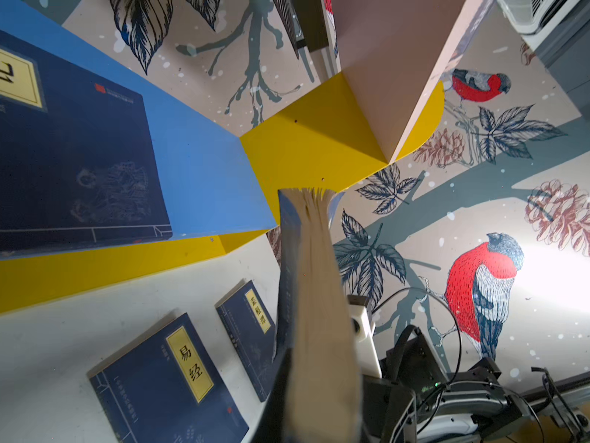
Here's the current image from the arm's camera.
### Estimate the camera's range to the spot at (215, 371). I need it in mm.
That's 386 millimetres.

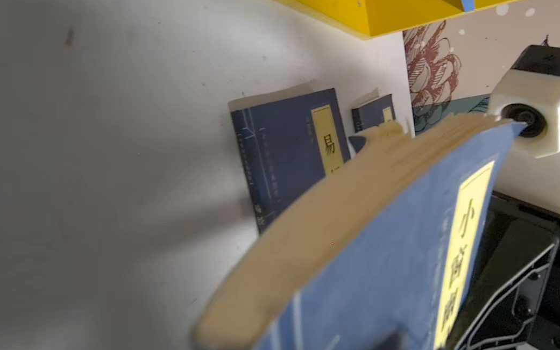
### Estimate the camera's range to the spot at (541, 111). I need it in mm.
That's 148 millimetres.

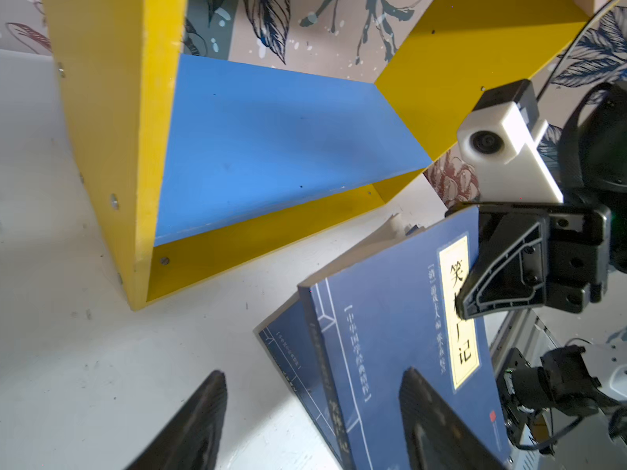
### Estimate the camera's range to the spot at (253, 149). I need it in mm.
That's 277 millimetres.

